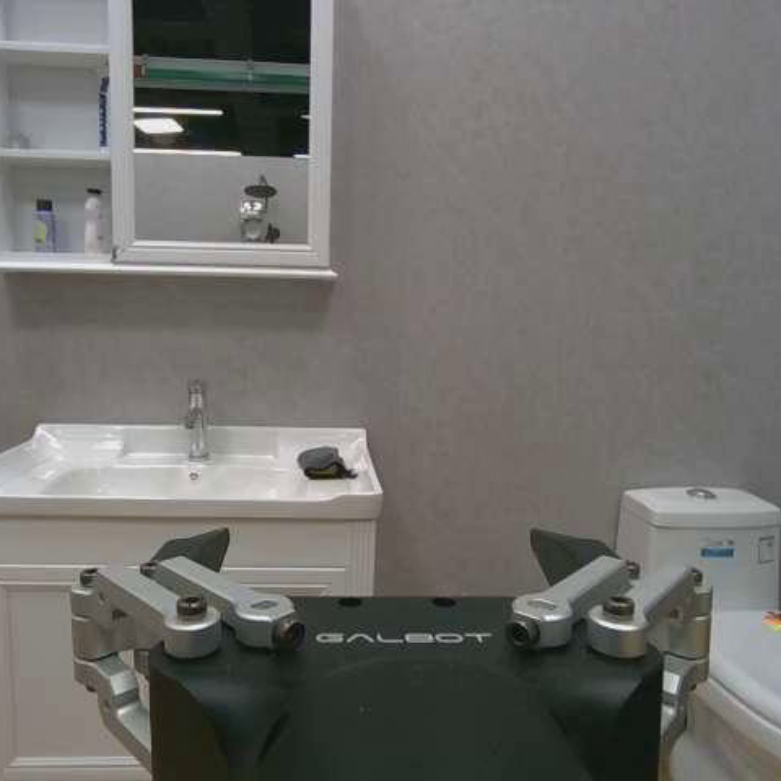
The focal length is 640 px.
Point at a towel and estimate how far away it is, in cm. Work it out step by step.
Position in the image: (321, 464)
Endpoints: (298, 462), (344, 462)
Span in pixels = 344 - 298 = 46 px
Physical span: about 10.3 cm
Distance from the camera = focal length * physical span / span in pixels = 640 * 10.3 / 46 = 143.3 cm
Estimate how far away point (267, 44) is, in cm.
137.2
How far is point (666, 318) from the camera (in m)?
1.58
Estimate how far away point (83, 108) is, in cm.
144.0
